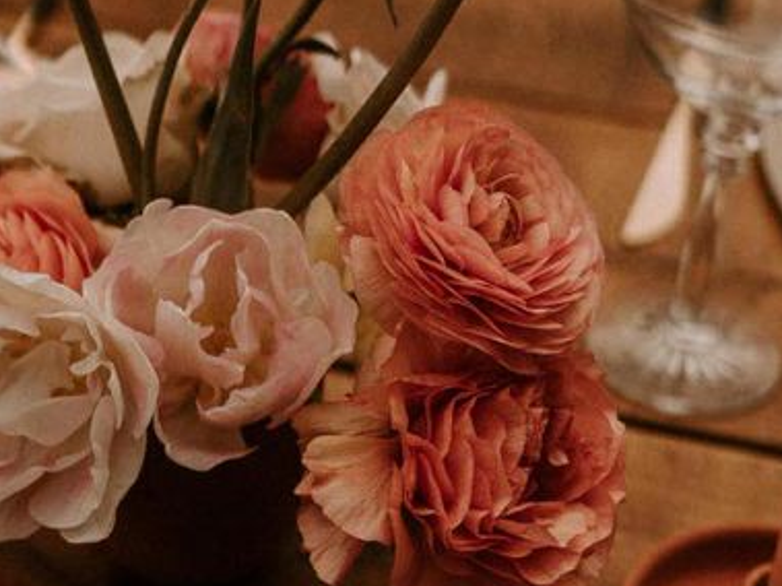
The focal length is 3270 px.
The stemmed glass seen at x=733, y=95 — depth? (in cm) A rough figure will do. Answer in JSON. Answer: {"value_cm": 109}
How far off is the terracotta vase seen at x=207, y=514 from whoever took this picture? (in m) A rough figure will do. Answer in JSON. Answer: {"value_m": 0.93}
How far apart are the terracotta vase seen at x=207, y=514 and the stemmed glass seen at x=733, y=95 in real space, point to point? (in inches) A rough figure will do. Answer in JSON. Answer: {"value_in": 10}
